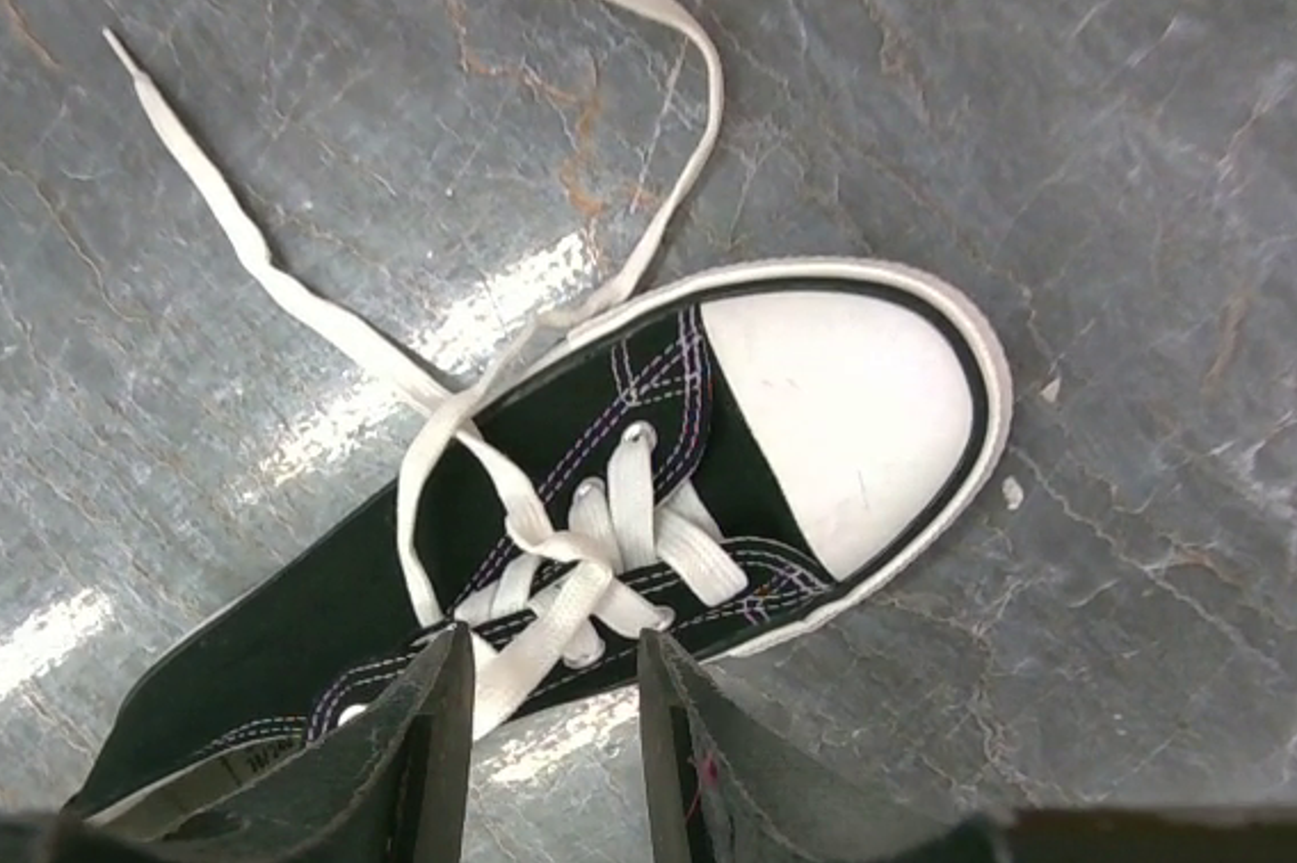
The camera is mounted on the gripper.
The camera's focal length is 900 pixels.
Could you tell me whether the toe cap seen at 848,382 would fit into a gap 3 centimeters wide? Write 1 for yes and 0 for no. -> 0
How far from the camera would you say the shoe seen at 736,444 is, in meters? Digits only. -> 0.194
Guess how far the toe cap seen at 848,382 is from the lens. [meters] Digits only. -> 0.190
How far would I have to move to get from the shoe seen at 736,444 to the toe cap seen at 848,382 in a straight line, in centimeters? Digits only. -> 2.7
